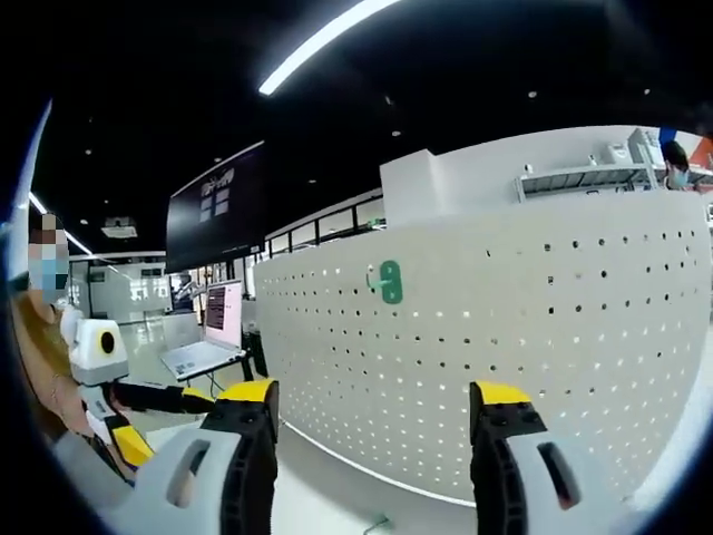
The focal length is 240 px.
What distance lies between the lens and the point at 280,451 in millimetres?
336

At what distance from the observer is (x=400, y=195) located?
9.366ft

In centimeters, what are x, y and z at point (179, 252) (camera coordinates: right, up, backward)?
(-73.7, 8.3, -69.3)

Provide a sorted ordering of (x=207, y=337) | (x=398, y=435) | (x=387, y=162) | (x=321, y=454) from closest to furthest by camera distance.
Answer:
(x=398, y=435) → (x=321, y=454) → (x=207, y=337) → (x=387, y=162)

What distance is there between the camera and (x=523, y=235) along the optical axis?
0.530 feet

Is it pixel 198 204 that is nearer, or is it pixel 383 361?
pixel 383 361

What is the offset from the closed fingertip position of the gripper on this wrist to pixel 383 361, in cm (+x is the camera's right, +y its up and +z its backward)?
(0.5, -4.6, -12.9)

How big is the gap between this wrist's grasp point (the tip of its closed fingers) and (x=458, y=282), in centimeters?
11.0

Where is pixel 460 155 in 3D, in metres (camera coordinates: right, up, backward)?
(1.121, 1.458, -2.488)

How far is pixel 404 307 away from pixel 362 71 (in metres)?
2.24

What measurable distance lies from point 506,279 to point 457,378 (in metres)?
0.11

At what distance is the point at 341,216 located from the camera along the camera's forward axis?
14.296 feet

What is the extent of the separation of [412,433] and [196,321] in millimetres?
4395

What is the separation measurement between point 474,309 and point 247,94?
2489 mm

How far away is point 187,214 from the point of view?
2.233 feet

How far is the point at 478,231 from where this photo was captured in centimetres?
18.6

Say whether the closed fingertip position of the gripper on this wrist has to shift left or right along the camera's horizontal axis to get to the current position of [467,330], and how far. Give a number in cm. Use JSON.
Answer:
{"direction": "right", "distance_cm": 7.7}

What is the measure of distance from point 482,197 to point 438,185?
56.3 cm

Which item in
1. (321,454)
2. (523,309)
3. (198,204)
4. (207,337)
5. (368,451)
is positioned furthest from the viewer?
(207,337)

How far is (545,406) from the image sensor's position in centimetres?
14.5

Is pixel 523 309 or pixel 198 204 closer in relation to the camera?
pixel 523 309

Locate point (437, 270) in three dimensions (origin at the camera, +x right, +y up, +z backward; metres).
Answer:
(0.063, 0.003, -0.213)

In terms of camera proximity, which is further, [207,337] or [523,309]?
[207,337]

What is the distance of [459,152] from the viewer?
2.49 m

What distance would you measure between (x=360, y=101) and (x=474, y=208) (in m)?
1.72

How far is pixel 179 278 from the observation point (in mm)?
4064

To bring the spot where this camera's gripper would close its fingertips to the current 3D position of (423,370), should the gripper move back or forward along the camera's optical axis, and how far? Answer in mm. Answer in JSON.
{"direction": "forward", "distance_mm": 98}
